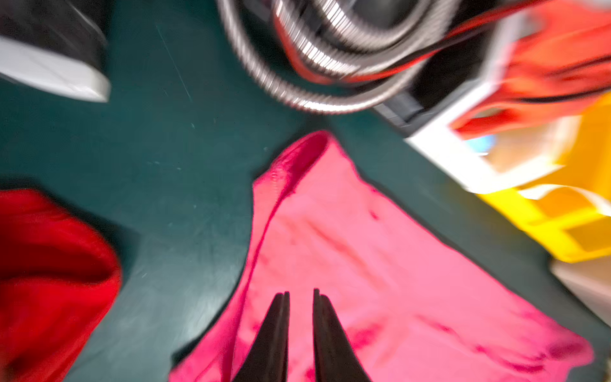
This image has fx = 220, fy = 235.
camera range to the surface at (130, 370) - 16.4 centimetres
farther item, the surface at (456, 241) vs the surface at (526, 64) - the surface at (456, 241)
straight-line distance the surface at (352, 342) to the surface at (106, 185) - 26.1 centimetres
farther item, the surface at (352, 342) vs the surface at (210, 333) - the surface at (352, 342)
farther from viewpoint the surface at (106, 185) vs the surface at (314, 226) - the surface at (314, 226)
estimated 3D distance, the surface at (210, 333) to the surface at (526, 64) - 35.1 centimetres
